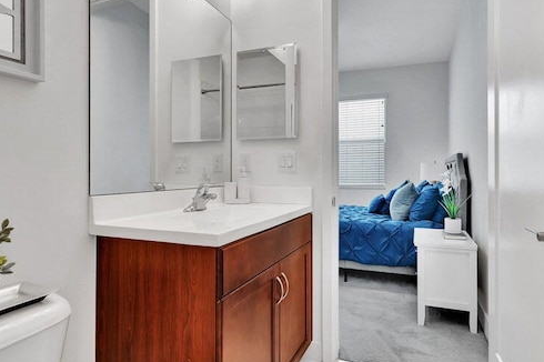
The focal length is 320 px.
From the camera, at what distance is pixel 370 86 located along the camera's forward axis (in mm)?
5187

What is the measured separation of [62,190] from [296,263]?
0.99 m

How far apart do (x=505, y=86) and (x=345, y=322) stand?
69.3 inches

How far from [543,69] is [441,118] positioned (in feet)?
14.1

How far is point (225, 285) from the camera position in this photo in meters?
1.01

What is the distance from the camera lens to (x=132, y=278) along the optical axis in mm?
1121

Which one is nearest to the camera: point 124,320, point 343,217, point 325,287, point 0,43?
point 0,43

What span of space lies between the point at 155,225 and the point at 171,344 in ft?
1.26

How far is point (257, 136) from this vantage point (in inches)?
74.4

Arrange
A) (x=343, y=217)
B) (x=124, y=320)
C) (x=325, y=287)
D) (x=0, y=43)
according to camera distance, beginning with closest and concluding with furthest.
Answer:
1. (x=0, y=43)
2. (x=124, y=320)
3. (x=325, y=287)
4. (x=343, y=217)

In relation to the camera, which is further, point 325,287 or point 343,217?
point 343,217

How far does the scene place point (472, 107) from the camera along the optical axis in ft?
8.16

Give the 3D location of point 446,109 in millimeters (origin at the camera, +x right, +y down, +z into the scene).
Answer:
(2681, -1094, 4600)

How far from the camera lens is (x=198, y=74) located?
1.76 m

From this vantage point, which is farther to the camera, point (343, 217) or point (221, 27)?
point (343, 217)

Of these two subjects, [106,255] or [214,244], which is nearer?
[214,244]

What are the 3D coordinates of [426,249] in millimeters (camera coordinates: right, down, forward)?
(1075, 472, 2105)

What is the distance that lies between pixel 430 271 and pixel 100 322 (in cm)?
193

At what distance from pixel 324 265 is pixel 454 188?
189 centimetres

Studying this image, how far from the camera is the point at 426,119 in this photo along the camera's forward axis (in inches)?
190

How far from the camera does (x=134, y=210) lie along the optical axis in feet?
4.47

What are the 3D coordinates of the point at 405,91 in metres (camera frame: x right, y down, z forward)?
(2.18, -1.45, 4.94)

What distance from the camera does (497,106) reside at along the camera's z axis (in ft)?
4.25
